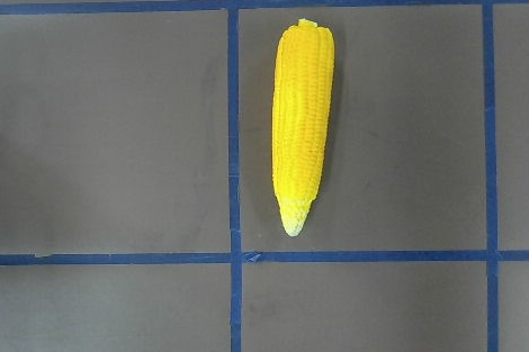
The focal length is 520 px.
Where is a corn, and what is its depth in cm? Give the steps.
Position in the image: (306, 53)
Opposite edges: (291, 235), (308, 20)
Span in pixels = sqrt((308 - 291)^2 + (235 - 20)^2) = 216 px
Real span ≈ 18.6 cm
Distance from the camera = focal length * real span / span in pixels = 520 * 18.6 / 216 = 44.8 cm
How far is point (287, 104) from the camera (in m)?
0.441
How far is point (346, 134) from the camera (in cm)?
48.2
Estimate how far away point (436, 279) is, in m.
0.479
